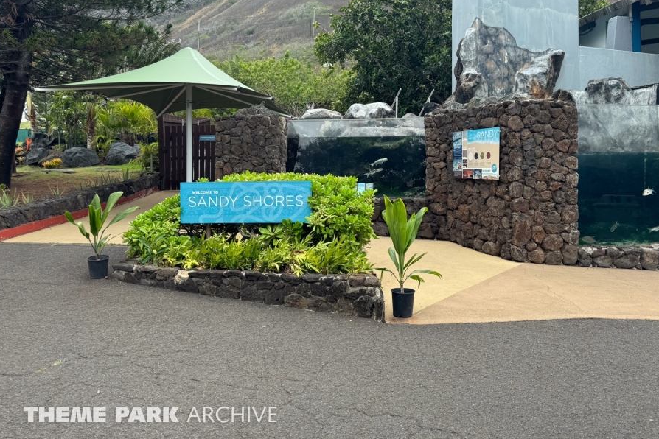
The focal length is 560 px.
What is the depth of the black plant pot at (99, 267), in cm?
662.5
